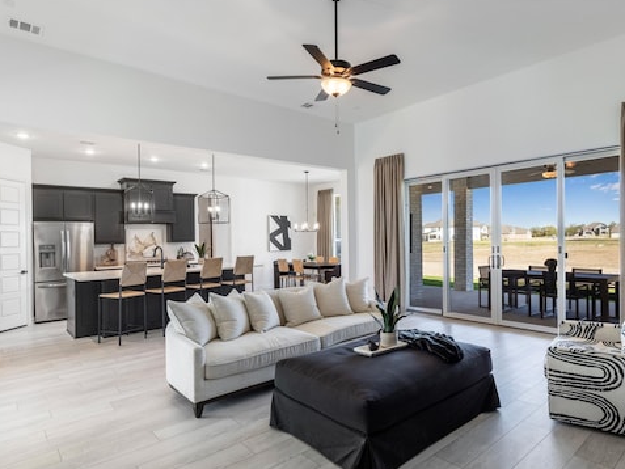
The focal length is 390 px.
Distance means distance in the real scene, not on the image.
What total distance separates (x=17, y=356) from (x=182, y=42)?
433 centimetres

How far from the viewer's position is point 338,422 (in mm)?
2406

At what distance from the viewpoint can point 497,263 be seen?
19.1 ft

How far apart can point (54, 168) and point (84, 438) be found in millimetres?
6759

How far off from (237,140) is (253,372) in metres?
3.83

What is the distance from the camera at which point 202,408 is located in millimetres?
3134

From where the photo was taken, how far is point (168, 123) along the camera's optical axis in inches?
213

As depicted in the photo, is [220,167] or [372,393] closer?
[372,393]

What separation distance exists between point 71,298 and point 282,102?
4468 millimetres

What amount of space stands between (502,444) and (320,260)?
7.62 meters

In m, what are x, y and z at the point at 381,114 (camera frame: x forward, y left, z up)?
(7.24, -1.32, 2.26)

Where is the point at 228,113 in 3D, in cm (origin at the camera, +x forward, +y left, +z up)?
(599, 127, 185)

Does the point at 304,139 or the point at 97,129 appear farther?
the point at 304,139

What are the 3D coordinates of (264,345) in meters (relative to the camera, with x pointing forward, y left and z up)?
(3.50, 0.43, -1.00)

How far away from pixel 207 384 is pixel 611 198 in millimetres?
5163

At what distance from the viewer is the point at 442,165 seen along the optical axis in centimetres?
637

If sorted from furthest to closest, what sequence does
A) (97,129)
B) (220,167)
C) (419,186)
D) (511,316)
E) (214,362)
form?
(220,167) > (419,186) > (511,316) > (97,129) > (214,362)

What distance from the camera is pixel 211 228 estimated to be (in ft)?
33.0

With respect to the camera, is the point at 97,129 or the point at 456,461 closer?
the point at 456,461

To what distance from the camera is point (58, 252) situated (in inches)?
295

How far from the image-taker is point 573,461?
7.60 ft

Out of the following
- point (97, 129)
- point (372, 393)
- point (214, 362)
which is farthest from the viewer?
point (97, 129)

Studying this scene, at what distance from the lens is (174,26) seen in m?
4.22
